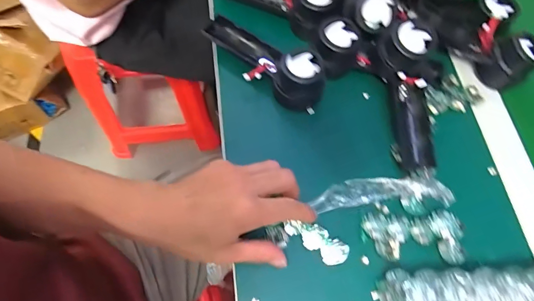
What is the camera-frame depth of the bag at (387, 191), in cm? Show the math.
Edges: (309, 202), (452, 193)
True size parallel to the image plane ~ 14.9 cm
Size in the image = sqrt((452 - 309)**2 + (202 - 193)**2) = 143 px
Focal length ~ 340 px
Depth = focal length * true size / size in the image = 340 * 14.9 / 143 = 35.4 cm
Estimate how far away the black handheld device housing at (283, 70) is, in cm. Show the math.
Edges: (203, 32), (325, 80)
True size parallel to the image plane ~ 15.7 cm
Size in the image = sqrt((325 - 203)**2 + (80 - 32)**2) = 131 px
Depth = focal length * true size / size in the image = 340 * 15.7 / 131 = 40.7 cm
